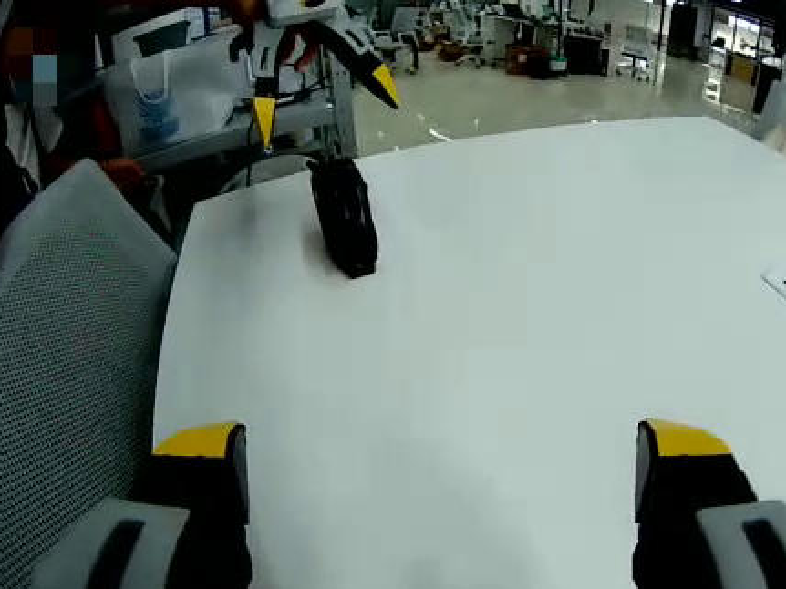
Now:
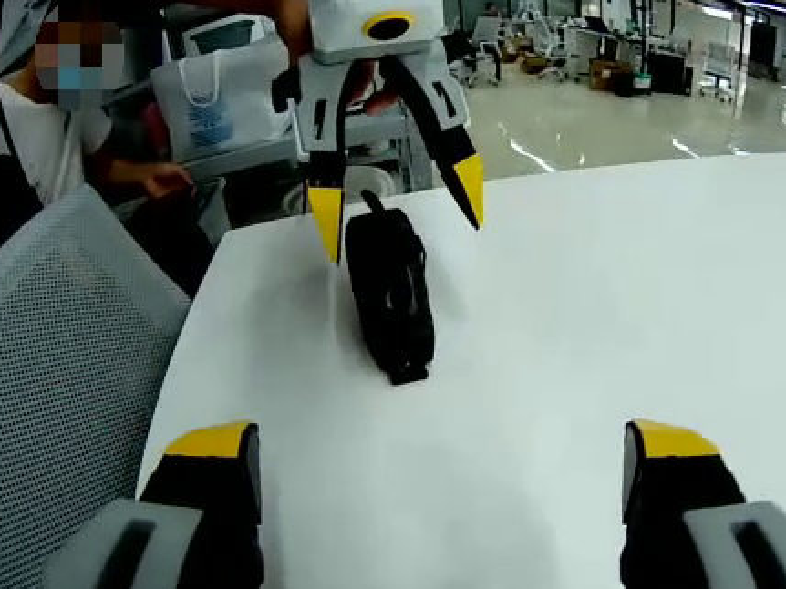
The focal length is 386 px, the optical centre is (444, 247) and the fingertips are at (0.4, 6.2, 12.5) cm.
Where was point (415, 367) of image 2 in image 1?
[365, 266]
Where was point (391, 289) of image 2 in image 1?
[347, 203]
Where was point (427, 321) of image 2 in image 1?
[373, 232]
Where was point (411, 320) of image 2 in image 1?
[362, 228]
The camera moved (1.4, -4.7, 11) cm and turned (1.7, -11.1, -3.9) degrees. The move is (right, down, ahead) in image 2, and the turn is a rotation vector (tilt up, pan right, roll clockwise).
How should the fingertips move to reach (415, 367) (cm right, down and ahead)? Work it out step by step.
In image 1: (365, 266)
Lens distortion: small
Corrected for the turn = (365, 266) rotated by (-1.7, 11.1, 3.9) degrees = (439, 274)
Shift in y = 274 - 367 = -93 px
Pixels from centre = 274 - 247 = 27 px
Depth = (focal length × move down - pixels from centre × move ahead) / shift = (386 × (-4.7) - 27 × 11) / (-93) = (-1814.2 - 297) / (-93) = -2111.2 / (-93) = 22.7 cm
Right of the camera ≈ -1.8 cm
Down from the camera ≈ 7.3 cm
From the fingertips = (right, down, depth) - fingertips = (-1.8, 7.3, 22.7) - (0.4, 6.2, 12.5) = (-2.2, 1.1, 10.2) cm
Would closing now pinch that exact spot? no
